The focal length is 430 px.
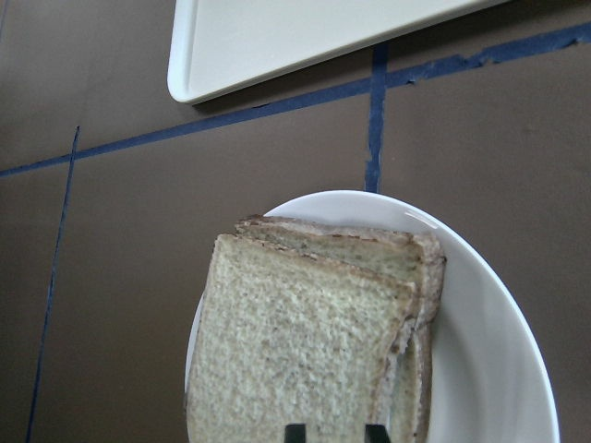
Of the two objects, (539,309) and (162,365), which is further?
(162,365)

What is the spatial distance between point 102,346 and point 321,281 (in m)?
0.295

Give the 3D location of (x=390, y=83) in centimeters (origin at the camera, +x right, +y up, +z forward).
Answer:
(5.4, 7.9, 24.8)

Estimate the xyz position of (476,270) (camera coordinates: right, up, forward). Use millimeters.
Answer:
(73, -21, 173)

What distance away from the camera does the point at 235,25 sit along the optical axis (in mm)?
347

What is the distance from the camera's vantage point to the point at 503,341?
0.544ft

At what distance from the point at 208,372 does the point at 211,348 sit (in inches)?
0.49

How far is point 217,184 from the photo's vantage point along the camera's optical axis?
1.087 ft

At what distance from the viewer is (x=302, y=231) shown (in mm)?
211

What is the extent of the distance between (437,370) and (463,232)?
6.7cm

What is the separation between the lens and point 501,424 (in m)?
0.168

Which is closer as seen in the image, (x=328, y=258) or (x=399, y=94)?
(x=328, y=258)

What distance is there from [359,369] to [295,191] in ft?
0.437

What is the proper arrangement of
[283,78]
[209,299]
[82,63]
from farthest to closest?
1. [82,63]
2. [283,78]
3. [209,299]

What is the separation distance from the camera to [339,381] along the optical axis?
18.3 cm

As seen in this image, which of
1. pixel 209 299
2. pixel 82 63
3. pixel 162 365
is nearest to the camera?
pixel 209 299

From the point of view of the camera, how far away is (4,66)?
74.6 cm

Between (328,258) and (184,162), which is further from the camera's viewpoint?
(184,162)

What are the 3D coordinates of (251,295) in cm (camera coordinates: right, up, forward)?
(-2.2, -3.7, 21.1)

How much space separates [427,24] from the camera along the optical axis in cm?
23.0

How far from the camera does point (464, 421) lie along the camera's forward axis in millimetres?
183

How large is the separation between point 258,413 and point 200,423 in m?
0.041

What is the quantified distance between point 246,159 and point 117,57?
0.262m
